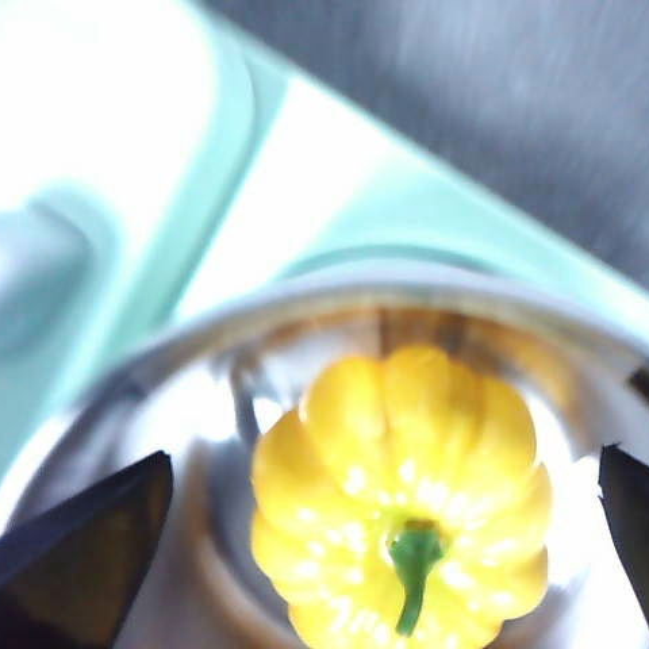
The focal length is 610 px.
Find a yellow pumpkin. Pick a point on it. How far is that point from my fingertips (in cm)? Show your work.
Where the fingertips would meet: pixel (390, 468), depth ≈ 12.3 cm
Yellow pumpkin: pixel (402, 494), depth ≈ 13.7 cm
Forward = object depth - fingertip depth = 13.7 - 12.3 = 1.4 cm
Right of the fingertips ≈ 0.3 cm
Down from the fingertips ≈ 0.9 cm
Distance = √(forward² + right² + down²) = √(1.4² + 0.3² + 0.9²) = 1.7 cm
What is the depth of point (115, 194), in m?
0.150
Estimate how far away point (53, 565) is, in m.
0.086
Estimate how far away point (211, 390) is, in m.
0.173
